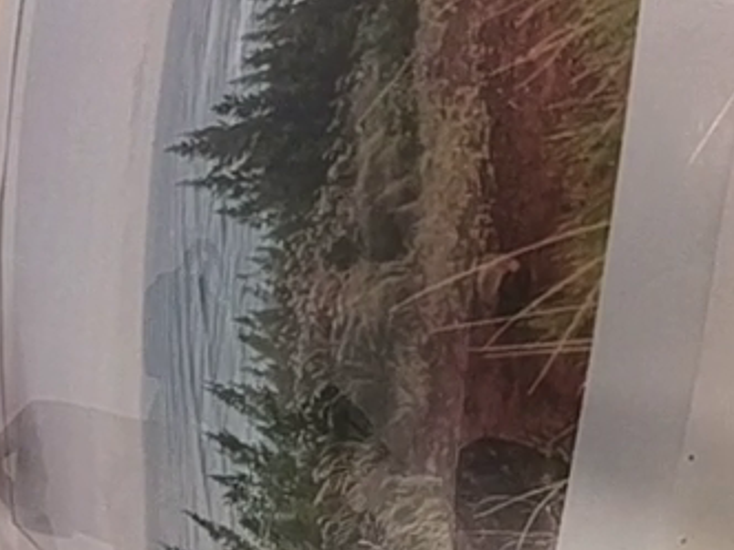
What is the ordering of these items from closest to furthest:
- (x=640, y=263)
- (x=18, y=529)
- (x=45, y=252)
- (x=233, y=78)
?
(x=640, y=263) → (x=233, y=78) → (x=45, y=252) → (x=18, y=529)

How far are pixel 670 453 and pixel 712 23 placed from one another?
62 mm

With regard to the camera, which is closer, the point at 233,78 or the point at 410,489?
the point at 410,489

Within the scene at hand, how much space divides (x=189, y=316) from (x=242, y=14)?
0.07m

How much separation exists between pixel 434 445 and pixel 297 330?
0.04 metres

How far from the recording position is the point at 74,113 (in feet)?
0.74

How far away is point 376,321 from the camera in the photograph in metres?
0.14

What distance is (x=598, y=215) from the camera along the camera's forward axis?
0.350ft

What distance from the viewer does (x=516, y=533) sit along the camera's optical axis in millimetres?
119

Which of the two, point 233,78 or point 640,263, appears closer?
point 640,263

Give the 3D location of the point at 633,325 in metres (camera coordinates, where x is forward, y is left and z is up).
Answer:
(0.104, -0.038, -0.007)

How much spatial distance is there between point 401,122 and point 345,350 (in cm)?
4.4

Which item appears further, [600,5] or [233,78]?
[233,78]

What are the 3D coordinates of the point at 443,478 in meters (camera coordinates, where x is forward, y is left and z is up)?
(0.129, -0.013, -0.036)

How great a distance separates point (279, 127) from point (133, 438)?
104mm

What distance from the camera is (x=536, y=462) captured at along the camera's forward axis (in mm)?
116

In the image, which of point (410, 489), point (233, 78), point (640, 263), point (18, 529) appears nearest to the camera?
point (640, 263)

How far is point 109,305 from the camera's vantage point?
20.9 cm

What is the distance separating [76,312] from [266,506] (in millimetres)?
100

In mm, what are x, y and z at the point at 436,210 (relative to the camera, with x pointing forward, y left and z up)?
(126, -12, 11)

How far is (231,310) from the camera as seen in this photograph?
167 millimetres

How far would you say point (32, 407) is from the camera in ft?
0.85

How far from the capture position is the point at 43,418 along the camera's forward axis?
0.830ft
